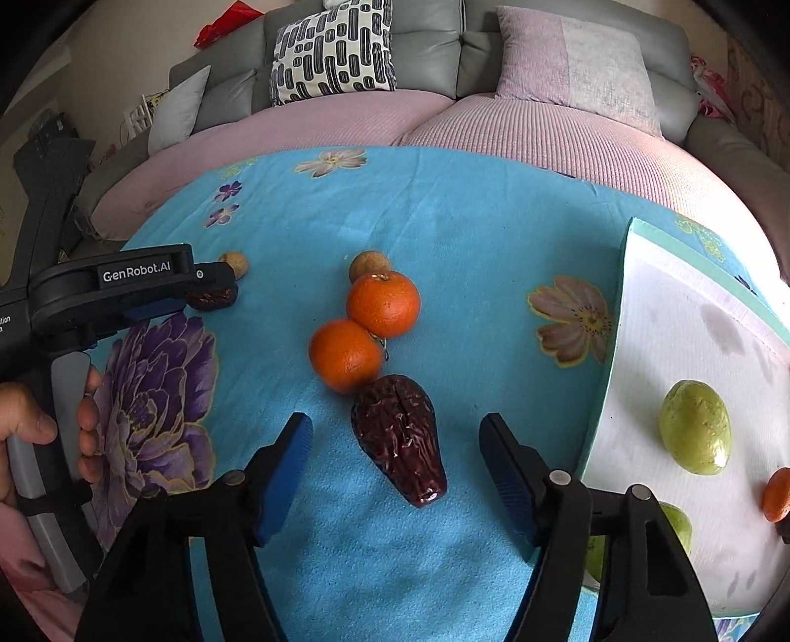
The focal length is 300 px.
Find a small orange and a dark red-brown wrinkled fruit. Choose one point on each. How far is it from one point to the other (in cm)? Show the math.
Small orange: at (346, 357), depth ≈ 12.8 cm
Dark red-brown wrinkled fruit: at (393, 420), depth ≈ 11.0 cm
Difference across the image ≈ 3.0 cm
Depth difference = 12.8 − 11.0 = 1.8 cm
Total distance = √(difference across the image² + depth difference²) = √(3.0² + 1.8²) = 3.5 cm
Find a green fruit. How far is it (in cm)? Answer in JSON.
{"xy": [596, 558], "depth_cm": 8.1}
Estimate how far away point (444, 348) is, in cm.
15.5
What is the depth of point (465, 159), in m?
0.272
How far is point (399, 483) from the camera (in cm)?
10.6
